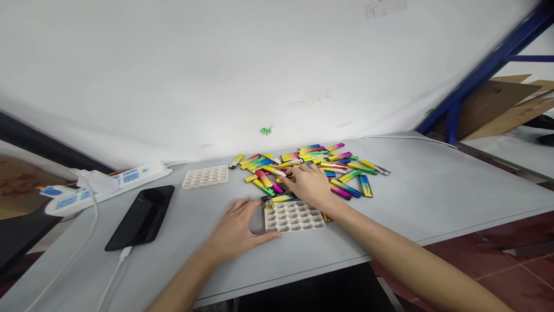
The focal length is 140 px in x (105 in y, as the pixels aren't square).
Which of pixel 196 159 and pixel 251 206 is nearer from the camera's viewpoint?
pixel 251 206

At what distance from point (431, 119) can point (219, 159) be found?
0.828 m

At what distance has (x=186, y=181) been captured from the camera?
1.267ft

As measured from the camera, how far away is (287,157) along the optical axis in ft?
1.460

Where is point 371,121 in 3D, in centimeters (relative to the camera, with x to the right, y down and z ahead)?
(31.3, -15.7, 47.2)

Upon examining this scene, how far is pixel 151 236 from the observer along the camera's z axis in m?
0.278

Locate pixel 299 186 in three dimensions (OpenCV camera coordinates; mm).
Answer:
(42, 84, 292)

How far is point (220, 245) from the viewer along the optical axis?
0.223 m

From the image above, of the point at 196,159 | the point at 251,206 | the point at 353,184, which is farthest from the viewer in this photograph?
the point at 196,159

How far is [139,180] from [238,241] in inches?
14.54

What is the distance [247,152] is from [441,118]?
75.3 centimetres

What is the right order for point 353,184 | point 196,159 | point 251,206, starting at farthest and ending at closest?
point 196,159, point 353,184, point 251,206

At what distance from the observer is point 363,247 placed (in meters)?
0.225

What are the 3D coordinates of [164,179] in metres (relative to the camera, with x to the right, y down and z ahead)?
(-0.340, 0.088, 0.406)

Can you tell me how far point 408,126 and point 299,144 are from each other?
1.467 feet

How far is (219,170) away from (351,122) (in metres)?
0.475

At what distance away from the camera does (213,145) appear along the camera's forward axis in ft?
1.460

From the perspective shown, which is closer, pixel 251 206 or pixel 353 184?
pixel 251 206

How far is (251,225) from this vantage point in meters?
0.290

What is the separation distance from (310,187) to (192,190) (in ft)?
1.013

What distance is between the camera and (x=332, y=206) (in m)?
0.253

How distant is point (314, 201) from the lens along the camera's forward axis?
0.869ft
